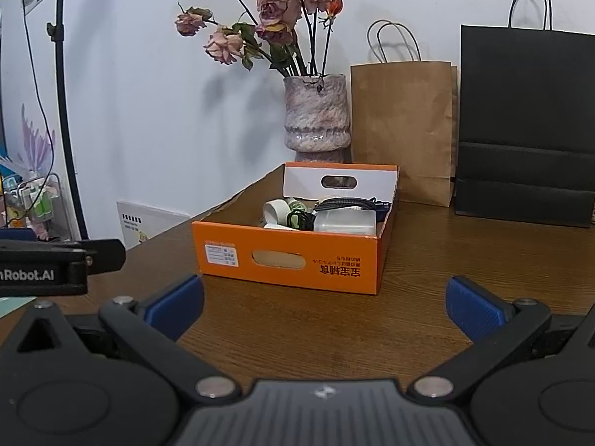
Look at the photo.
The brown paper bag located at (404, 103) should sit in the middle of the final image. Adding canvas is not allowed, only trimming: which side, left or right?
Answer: Left.
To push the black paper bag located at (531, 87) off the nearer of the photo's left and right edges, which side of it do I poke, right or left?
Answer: Left.
